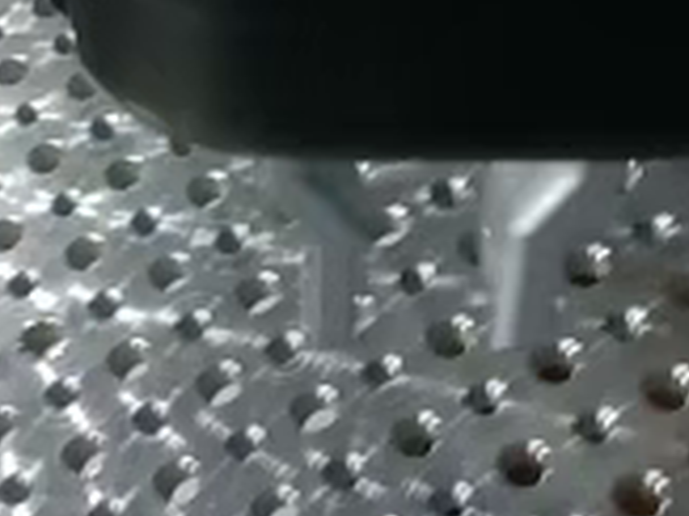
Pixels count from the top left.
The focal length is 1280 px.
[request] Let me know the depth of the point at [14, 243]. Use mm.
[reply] 274 mm
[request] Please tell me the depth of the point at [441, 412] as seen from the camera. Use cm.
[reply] 23.2 cm
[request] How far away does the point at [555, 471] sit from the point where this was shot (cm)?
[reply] 22.2 cm
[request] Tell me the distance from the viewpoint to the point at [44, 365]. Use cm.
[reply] 25.5 cm
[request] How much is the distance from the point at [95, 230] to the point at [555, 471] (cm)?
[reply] 10.9 cm
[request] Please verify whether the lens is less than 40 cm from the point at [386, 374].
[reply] Yep
